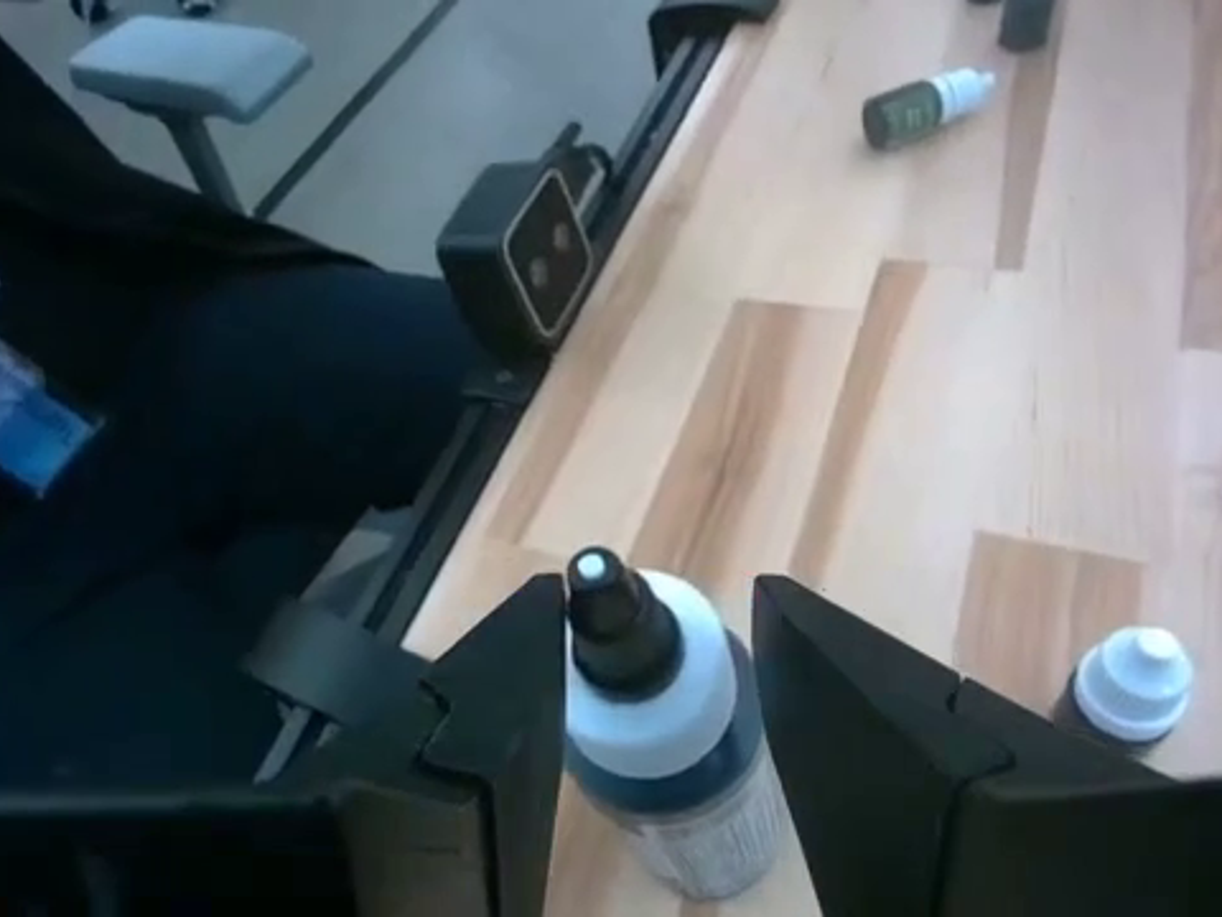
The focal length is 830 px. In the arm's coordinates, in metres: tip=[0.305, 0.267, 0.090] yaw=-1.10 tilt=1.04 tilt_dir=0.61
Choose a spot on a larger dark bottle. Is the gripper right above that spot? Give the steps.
Larger dark bottle: pixel (653, 727)
Going straight down, the gripper lands at: (659, 604)
Gap right in the picture ≈ -0.004 m
Gap up in the picture ≈ -0.012 m
Picture right, in the arm's axes = (cos(yaw), sin(yaw)) = (cos(-1.10), sin(-1.10)) = (0.454, -0.891)
Picture up, in the arm's axes = (-sin(yaw), cos(yaw)) = (0.891, 0.454)
Move = gap right × picture right + gap up × picture up = -0.004 × (0.454, -0.891) + (-0.012) × (0.891, 0.454) = (-0.013, -0.002) m
Target = tip + move = (0.305, 0.267) + (-0.013, -0.002) = (0.292, 0.265) m
Length of the move = √((-0.013)² + (-0.002)²) = 0.013 m
Lined up (within 0.02 m)? 0.013 < 0.02, so yes
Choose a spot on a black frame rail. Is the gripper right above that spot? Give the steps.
Black frame rail: pixel (645, 159)
Going straight down, the gripper lands at: (659, 604)
Gap right in the picture ≈ -0.006 m
Gap up in the picture ≈ 0.264 m
Picture right, in the arm's axes = (cos(yaw), sin(yaw)) = (cos(-1.10), sin(-1.10)) = (0.454, -0.891)
Picture up, in the arm's axes = (-sin(yaw), cos(yaw)) = (0.891, 0.454)
Move = gap right × picture right + gap up × picture up = -0.006 × (0.454, -0.891) + 0.264 × (0.891, 0.454) = (0.233, 0.125) m
Target = tip + move = (0.305, 0.267) + (0.233, 0.125) = (0.538, 0.392) m
Length of the move = √(0.233² + 0.125²) = 0.264 m
Lined up (within 0.02 m)? 0.264 ≥ 0.02, so no
